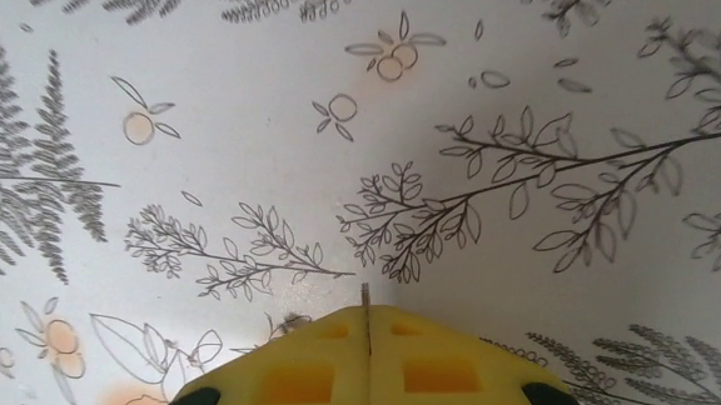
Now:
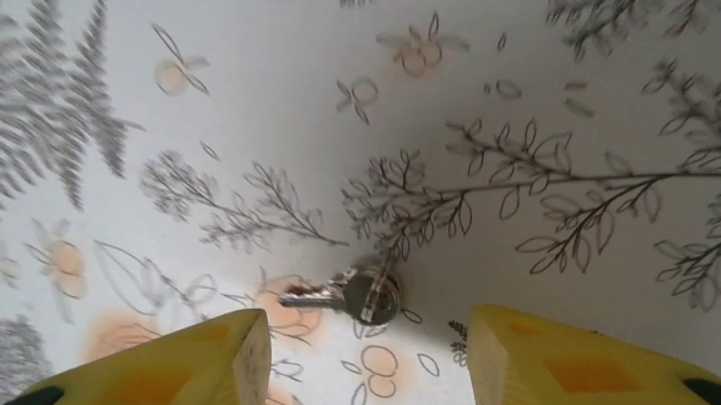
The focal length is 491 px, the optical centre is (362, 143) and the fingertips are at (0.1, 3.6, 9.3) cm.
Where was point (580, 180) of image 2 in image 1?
[589, 163]
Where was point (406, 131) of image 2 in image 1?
[394, 142]
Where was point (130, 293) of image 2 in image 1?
[133, 363]
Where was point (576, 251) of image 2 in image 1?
[599, 241]
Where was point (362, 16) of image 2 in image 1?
[326, 28]
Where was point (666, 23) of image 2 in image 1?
out of view
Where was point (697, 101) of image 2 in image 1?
[701, 57]
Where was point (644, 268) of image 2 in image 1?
[676, 246]
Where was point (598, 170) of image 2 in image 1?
[608, 149]
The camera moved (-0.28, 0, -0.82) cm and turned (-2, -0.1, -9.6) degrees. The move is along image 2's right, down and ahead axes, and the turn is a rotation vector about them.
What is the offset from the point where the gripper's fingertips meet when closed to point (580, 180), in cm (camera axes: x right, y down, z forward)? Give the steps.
In image 1: (589, 163)
Lens distortion: small
Without the rotation = (589, 163) rotated by (2, 0.1, 9.6) degrees = (584, 184)
Disparity in x = 584 - 580 = 4 px, too small to triangulate
Estimated depth ≈ 9.8 cm
Right of the camera = (x - centre x) × depth / focal length = (580 - 362) × 9.8 / 491 = 4.4 cm
Down from the camera = (y - centre y) × depth / focal length = (180 - 143) × 9.8 / 491 = 0.7 cm
From the fingertips = (right, down, depth) - fingertips = (4.4, 0.7, 9.8) - (0.1, 3.6, 9.3) = (4.3, -2.9, 0.5) cm
Is that point where the fingertips would close? no
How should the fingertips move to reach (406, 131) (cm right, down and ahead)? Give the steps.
In image 1: (394, 142)
Lens distortion: small
Without the rotation = (394, 142) rotated by (2, 0.1, 9.6) degrees = (396, 130)
Disparity in x = 396 - 406 = -10 px
Pixels from centre = 396 - 362 = 34 px
Depth = (focal length × move right - pixels from centre × move ahead) / disparity = (491 × (-0.28) - 34 × (-0.82)) / (-10) = (-137.48 - (-27.88)) / (-10) = -109.6 / (-10) = 11.0 cm
Right of the camera = (x - centre x) × depth / focal length = (406 - 362) × 11.0 / 491 = 1.0 cm
Down from the camera = (y - centre y) × depth / focal length = (131 - 143) × 11.0 / 491 = -0.3 cm
From the fingertips = (right, down, depth) - fingertips = (1.0, -0.3, 11.0) - (0.1, 3.6, 9.3) = (0.9, -3.9, 1.7) cm
Is that point where the fingertips would close? no
